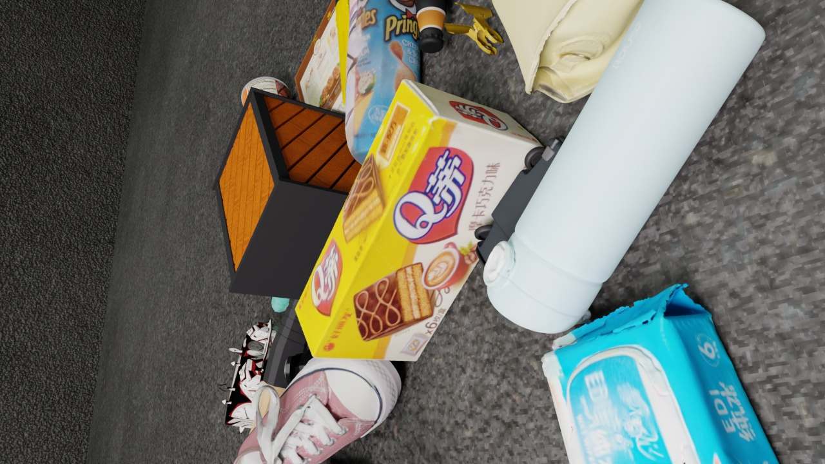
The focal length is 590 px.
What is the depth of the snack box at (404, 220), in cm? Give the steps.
Edge pixels: (477, 103), (349, 358)
Actual span ≈ 23.4 cm
Span in the image = √((477 - 349)² + (358 - 103)²) = 285 px
Depth = focal length × actual span / span in the image = 590 × 23.4 / 285 = 48.4 cm
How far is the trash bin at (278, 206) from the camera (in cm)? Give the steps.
Edge pixels: (313, 106), (242, 293)
Actual span ≈ 21.9 cm
Span in the image = √((313 - 242)² + (293 - 106)²) = 200 px
Depth = focal length × actual span / span in the image = 590 × 21.9 / 200 = 64.6 cm
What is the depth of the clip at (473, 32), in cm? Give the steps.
Edge pixels: (444, 24), (496, 52)
Actual span ≈ 5.1 cm
Span in the image = √((496 - 444)² + (52 - 24)²) = 59 px
Depth = focal length × actual span / span in the image = 590 × 5.1 / 59 = 51.0 cm
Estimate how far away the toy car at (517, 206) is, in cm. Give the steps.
Edge pixels: (562, 136), (479, 259)
Actual span ≈ 10.7 cm
Span in the image = √((562 - 479)² + (259 - 136)²) = 148 px
Depth = focal length × actual span / span in the image = 590 × 10.7 / 148 = 42.7 cm
